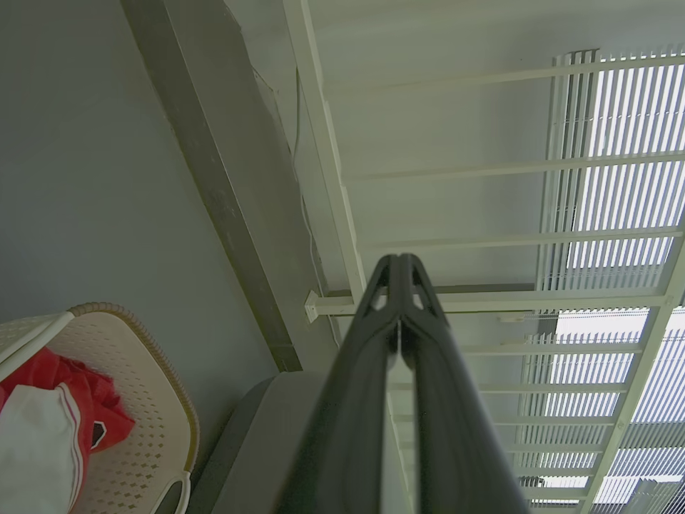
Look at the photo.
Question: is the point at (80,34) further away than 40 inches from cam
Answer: no

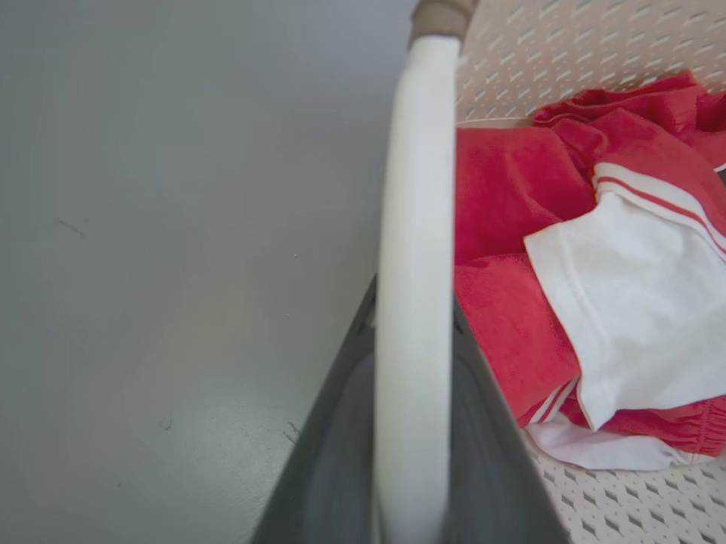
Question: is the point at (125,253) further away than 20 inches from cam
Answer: no

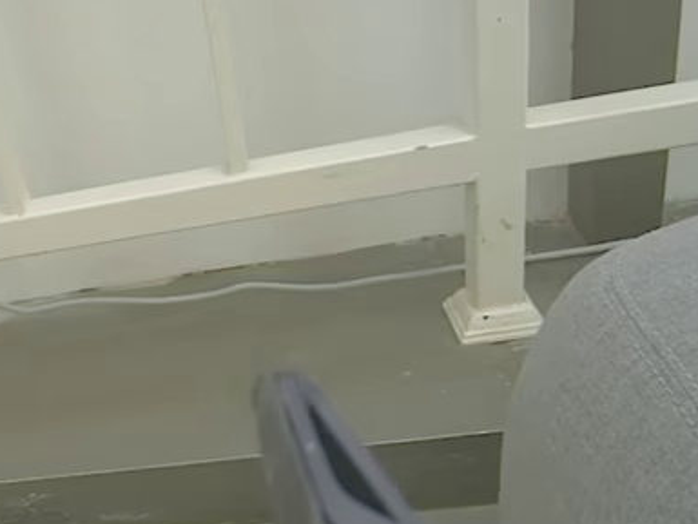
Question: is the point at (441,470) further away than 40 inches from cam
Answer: no

